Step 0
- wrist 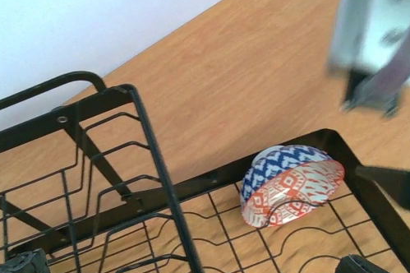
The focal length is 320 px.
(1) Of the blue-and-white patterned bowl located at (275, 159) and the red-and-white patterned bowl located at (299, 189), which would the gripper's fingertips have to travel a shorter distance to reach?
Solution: The blue-and-white patterned bowl
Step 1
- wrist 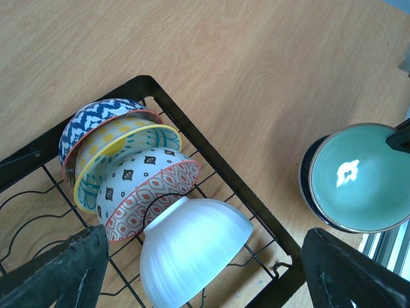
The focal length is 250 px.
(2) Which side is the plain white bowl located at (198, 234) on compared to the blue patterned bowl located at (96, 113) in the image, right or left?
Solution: Right
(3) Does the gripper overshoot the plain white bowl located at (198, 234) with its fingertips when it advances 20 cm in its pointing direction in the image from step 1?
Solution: Yes
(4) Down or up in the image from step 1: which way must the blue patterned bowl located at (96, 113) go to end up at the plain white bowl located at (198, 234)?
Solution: Down
